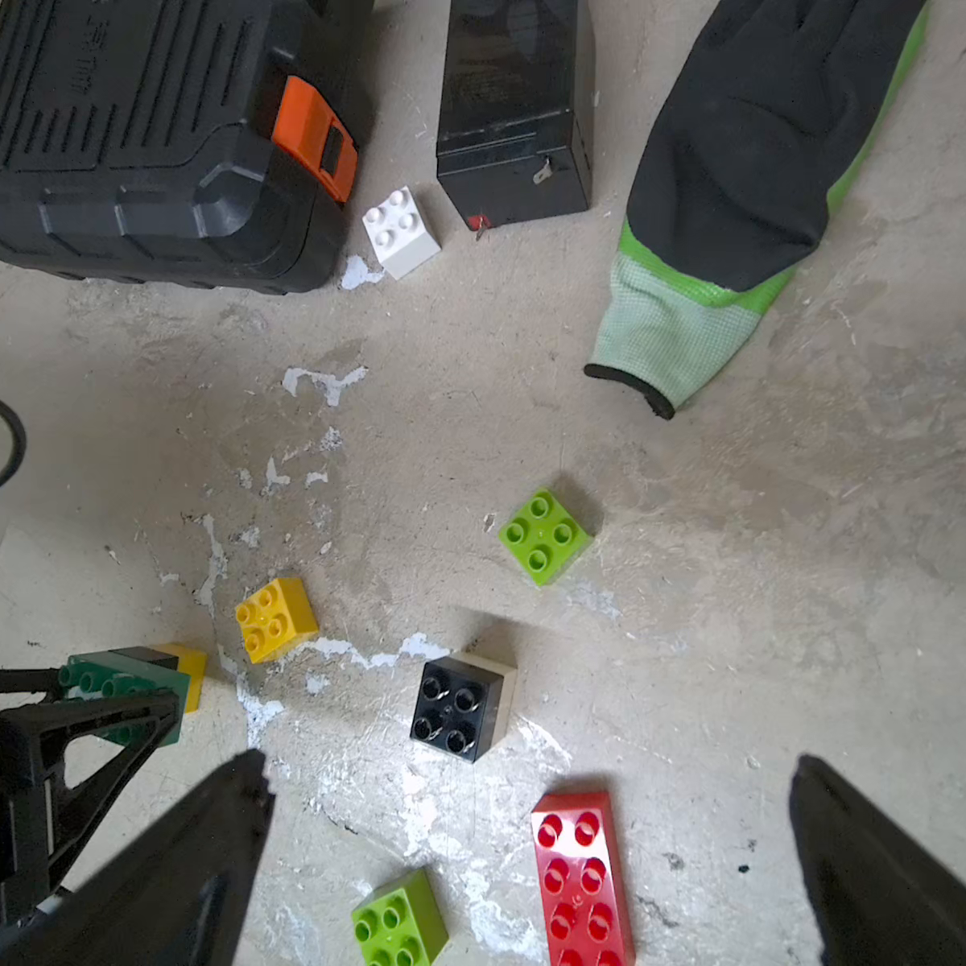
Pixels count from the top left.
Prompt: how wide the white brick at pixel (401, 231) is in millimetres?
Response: 32 millimeters

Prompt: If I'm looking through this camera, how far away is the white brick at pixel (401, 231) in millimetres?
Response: 303 millimeters

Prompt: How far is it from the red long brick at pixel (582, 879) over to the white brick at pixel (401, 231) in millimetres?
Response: 307 millimeters

